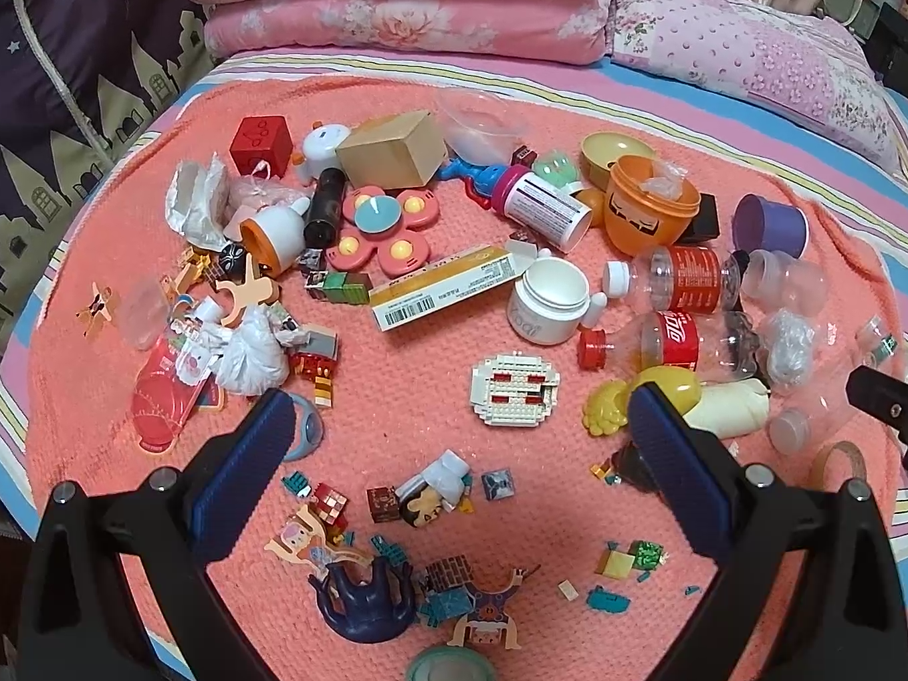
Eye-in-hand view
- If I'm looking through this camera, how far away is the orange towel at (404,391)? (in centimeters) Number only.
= 32.4
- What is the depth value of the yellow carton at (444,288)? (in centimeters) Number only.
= 30.9
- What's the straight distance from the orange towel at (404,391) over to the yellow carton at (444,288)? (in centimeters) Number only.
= 9.2
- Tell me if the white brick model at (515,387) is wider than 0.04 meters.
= yes
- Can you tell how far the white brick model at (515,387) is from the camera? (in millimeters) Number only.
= 282
